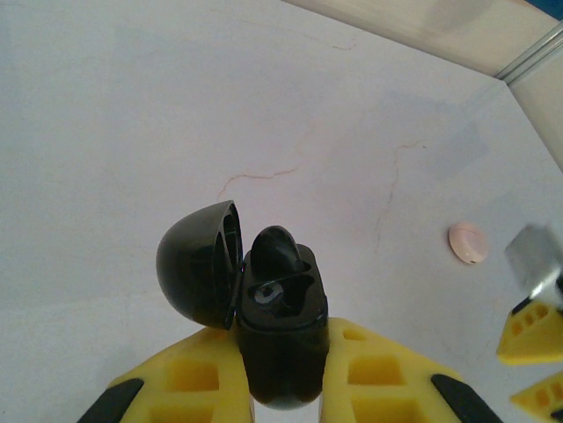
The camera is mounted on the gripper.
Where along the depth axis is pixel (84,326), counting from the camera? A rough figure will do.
That's 0.20 metres.
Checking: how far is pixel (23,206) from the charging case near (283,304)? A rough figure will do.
Approximately 0.21 metres.
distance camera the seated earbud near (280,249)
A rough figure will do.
Approximately 0.09 metres.
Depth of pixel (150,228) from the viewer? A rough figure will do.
Its depth is about 0.24 metres.
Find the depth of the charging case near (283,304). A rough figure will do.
Looks like 0.08 metres.
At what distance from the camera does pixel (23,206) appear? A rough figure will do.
0.21 metres or so.
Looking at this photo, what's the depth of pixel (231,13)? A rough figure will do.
Pixel (231,13) sits about 0.41 metres away.
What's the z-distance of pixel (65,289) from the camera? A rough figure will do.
That's 0.20 metres.
